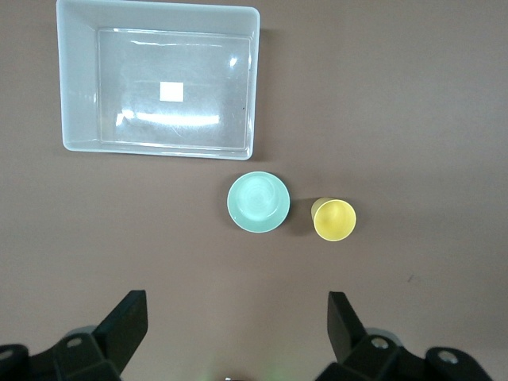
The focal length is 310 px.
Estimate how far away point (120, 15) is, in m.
0.520
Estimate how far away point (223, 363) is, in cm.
69.6
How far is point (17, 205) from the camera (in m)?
0.628
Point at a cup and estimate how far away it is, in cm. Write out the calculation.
Location: (334, 217)
Edges: (333, 198), (333, 240)
Span in the image = 240 - 198 = 42 px
True span ≈ 7.8 cm
Distance from the camera = focal length × true span / span in the image = 310 × 7.8 / 42 = 57.6 cm
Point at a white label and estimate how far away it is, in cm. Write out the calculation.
Location: (171, 90)
Edges: (159, 92), (182, 92)
Span in the image = 182 - 159 = 23 px
True span ≈ 4.5 cm
Distance from the camera = focal length × true span / span in the image = 310 × 4.5 / 23 = 60.7 cm
